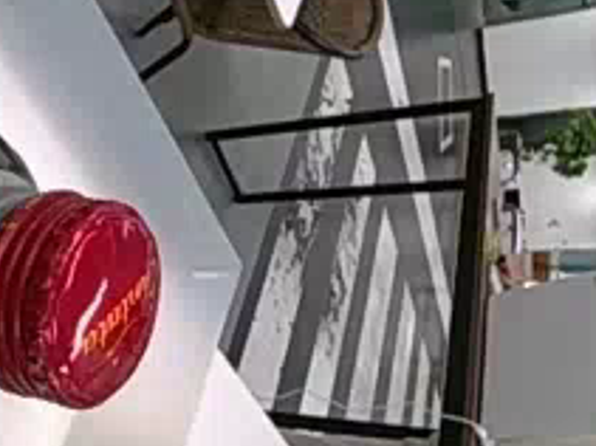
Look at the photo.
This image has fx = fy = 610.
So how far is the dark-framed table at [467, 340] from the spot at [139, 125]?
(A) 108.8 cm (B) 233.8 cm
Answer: A
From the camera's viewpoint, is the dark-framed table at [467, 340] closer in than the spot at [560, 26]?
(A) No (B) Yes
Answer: B
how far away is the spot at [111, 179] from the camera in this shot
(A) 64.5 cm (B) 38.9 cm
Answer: B
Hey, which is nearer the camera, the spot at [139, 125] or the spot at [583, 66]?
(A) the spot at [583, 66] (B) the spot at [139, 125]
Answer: B
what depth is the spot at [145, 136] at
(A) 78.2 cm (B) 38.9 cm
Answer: B
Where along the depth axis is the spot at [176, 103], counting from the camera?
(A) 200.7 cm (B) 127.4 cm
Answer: A
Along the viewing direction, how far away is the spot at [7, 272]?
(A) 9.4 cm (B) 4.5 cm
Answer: A
